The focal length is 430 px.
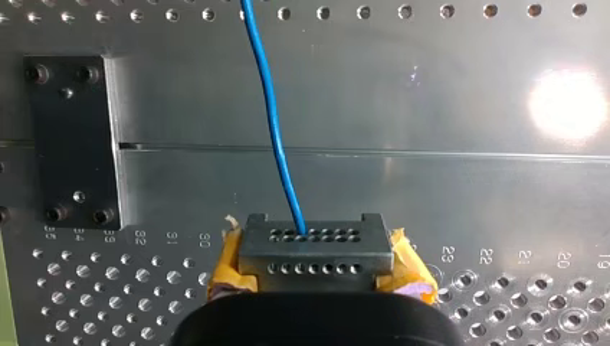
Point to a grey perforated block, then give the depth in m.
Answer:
(317, 250), 0.117 m

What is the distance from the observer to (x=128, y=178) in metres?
0.254

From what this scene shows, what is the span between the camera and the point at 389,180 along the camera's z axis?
9.22 inches

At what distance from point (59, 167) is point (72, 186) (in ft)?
0.043

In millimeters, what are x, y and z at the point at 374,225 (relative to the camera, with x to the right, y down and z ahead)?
(20, 12, 128)

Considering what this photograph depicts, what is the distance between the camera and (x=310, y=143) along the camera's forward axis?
0.235 meters

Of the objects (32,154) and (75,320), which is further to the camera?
(75,320)

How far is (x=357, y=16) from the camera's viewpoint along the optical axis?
8.53 inches

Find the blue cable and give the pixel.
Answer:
[275, 130]

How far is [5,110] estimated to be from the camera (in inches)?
10.01

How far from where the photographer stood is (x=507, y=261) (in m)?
0.236

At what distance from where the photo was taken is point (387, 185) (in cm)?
23.5

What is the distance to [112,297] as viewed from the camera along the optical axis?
27.5cm

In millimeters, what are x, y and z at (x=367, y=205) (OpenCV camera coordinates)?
(34, 11, 239)

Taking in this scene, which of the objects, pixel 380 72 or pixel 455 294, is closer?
pixel 380 72

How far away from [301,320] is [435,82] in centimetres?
17.3

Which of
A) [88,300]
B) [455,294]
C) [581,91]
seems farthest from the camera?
[88,300]

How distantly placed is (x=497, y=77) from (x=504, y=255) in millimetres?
95

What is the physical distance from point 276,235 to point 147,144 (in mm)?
154
